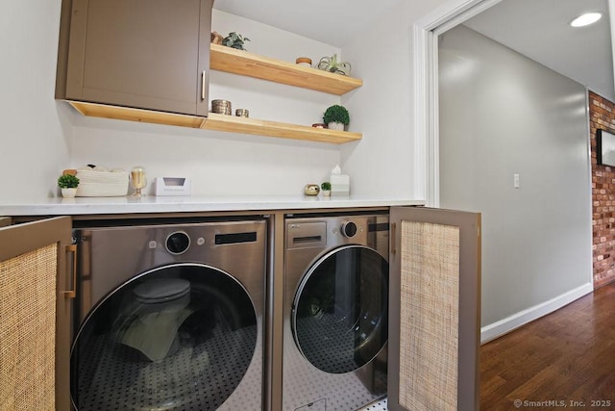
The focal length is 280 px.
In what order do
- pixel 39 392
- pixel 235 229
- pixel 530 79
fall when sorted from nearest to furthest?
pixel 39 392, pixel 235 229, pixel 530 79

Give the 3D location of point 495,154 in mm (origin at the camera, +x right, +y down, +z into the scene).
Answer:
(1399, -379, 2104)

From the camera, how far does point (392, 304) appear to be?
4.48 feet

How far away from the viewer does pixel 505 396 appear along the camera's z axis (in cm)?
149

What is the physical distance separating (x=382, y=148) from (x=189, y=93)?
1165 mm

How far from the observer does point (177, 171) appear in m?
1.69

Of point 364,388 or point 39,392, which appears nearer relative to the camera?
point 39,392

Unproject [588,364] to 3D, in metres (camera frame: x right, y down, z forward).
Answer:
(1.75, 0.98, 1.75)

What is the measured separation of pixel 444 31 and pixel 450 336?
1.56 meters

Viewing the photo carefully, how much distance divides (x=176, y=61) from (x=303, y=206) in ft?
3.13

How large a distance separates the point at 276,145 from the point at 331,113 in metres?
0.46

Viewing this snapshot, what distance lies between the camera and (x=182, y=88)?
4.54 ft

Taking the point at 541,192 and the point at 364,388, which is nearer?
the point at 364,388

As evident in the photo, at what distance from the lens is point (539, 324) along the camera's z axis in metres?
2.27

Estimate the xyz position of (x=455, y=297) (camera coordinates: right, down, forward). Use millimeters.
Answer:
(576, 358, 1096)

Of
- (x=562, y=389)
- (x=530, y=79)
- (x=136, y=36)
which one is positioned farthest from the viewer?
(x=530, y=79)

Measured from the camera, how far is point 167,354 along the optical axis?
0.99 meters

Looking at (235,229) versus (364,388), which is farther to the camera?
(364,388)

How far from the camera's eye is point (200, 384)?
41.1 inches

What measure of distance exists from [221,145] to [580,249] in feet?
11.6

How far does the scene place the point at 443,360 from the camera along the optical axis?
1.14 meters

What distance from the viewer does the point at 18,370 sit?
0.59 m

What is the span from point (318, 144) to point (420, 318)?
1.39 meters
